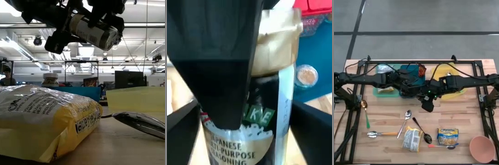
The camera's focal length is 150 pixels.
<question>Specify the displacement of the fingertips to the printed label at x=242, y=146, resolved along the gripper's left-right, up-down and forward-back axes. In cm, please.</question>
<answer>Left 0.5 cm, then down 0.5 cm, then back 3.3 cm</answer>
